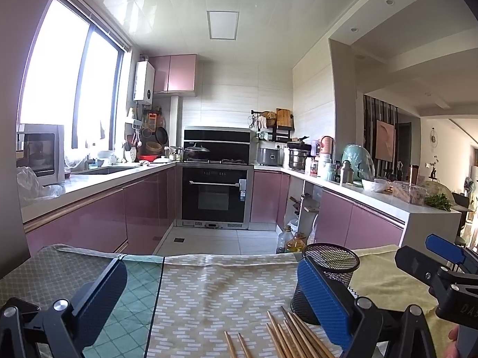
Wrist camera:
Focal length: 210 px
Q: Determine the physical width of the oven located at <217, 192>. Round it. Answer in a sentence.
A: That'd be about 80 cm.
